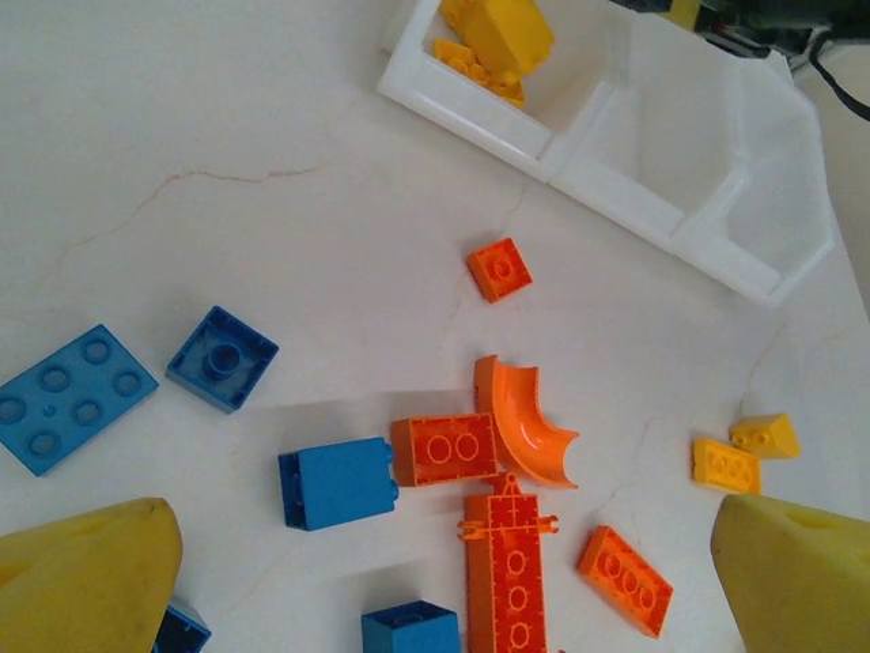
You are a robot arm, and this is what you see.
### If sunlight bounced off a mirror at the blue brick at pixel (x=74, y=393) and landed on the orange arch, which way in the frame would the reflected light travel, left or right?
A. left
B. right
B

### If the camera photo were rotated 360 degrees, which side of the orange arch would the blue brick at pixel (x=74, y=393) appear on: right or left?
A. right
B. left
B

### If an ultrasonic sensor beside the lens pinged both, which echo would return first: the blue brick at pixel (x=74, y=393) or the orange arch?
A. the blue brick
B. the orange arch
A

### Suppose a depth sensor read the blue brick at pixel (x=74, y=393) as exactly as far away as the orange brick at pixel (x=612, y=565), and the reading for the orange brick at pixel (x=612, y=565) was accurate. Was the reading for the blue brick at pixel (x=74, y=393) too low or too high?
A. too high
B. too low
A

